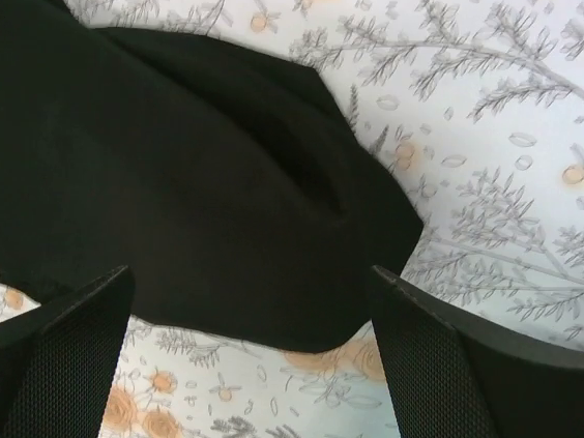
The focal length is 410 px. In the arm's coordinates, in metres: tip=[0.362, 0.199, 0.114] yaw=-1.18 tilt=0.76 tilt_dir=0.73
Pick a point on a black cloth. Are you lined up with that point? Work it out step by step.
Black cloth: pixel (198, 162)
Where the gripper would land if lowered straight down: (300, 230)
Offset right in the image ≈ -0.050 m
Offset up in the image ≈ 0.040 m
Image right, in the arm's axes = (cos(yaw), sin(yaw)) = (cos(-1.18), sin(-1.18)) = (0.381, -0.925)
Image up, in the arm's axes = (-sin(yaw), cos(yaw)) = (0.925, 0.381)
Move = offset right · image right + offset up · image up = -0.050 · (0.381, -0.925) + 0.040 · (0.925, 0.381) = (0.018, 0.061) m
Goal = tip + move = (0.362, 0.199) + (0.018, 0.061) = (0.380, 0.260) m
Distance to move = √(0.018² + 0.061²) = 0.064 m
Lined up (within 0.02 m)? 0.064 ≥ 0.02, so no
